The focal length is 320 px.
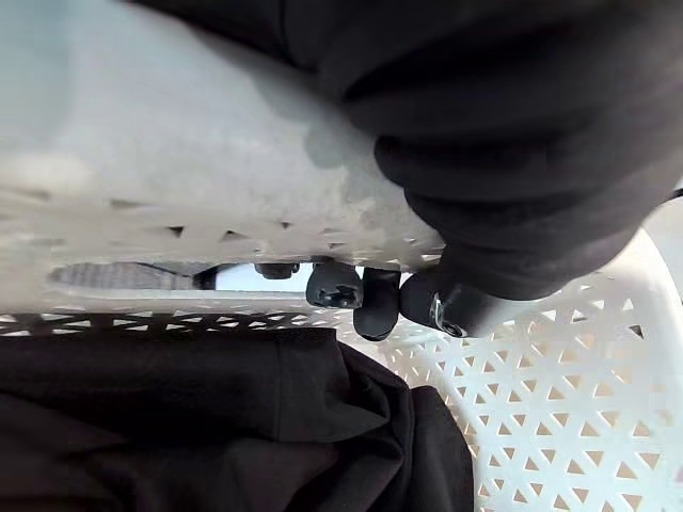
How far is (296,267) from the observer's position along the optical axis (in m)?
0.131

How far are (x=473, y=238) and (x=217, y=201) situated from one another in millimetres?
53

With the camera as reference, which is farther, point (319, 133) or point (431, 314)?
point (431, 314)

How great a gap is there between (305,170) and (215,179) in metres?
0.017

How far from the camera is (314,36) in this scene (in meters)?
0.046

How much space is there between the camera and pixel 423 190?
6.6cm

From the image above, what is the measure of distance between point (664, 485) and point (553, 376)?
0.155 ft

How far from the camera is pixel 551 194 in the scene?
5.6 cm

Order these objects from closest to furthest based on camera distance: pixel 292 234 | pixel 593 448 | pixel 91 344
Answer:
pixel 292 234 < pixel 91 344 < pixel 593 448

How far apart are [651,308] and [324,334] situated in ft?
0.402

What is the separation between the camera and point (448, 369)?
0.196 m

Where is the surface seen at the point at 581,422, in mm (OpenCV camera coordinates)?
(95, 65, 133)

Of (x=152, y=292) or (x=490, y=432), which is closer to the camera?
(x=152, y=292)

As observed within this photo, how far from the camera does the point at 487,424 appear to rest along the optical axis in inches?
6.65

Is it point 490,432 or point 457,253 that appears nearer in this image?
point 457,253

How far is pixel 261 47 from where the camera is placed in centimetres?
5.0

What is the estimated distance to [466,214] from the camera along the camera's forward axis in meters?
0.067

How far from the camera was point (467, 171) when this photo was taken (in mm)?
57

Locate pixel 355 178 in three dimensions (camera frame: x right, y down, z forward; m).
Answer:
(0.001, -0.019, 0.068)

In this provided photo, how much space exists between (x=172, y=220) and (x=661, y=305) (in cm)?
15.5

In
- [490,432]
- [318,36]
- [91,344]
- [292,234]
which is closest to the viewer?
[318,36]

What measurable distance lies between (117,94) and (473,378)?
18.9cm

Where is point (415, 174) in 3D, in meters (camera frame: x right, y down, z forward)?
(0.013, -0.018, 0.063)
